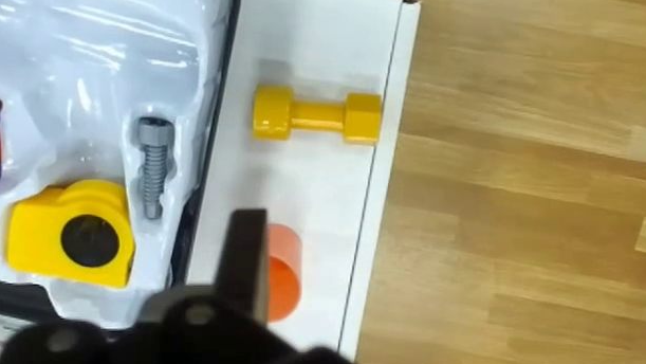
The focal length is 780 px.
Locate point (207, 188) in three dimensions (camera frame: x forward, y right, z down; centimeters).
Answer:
(45.3, -6.7, 0.4)

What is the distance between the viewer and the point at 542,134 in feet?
1.780

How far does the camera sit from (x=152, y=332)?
11.7 centimetres

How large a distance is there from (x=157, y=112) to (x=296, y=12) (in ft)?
0.306

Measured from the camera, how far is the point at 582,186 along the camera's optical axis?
1.815ft

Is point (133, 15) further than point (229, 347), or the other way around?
point (133, 15)

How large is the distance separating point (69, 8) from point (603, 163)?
1.220 feet

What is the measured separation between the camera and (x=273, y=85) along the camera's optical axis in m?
0.414

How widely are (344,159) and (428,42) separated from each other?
0.132m

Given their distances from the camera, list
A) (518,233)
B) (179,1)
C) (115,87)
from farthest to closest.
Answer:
(518,233) → (115,87) → (179,1)

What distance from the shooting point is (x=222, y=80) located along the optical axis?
39.2cm

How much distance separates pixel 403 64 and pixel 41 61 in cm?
18.8

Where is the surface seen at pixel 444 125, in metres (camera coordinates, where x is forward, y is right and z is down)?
(0.544, 0.086, -0.040)

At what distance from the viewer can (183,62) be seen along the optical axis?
14.81 inches

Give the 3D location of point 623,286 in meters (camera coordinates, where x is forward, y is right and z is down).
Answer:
(0.576, 0.223, 0.077)

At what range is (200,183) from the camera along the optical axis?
41.6 centimetres

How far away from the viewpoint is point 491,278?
1.896 feet

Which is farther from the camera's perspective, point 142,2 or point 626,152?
point 626,152

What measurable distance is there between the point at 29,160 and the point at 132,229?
6.6 centimetres

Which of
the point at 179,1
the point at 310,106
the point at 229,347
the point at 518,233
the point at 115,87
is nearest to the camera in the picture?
the point at 229,347

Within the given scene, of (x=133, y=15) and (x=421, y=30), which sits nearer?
(x=133, y=15)

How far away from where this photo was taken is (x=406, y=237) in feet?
1.873

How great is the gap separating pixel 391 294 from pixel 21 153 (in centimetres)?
29.1
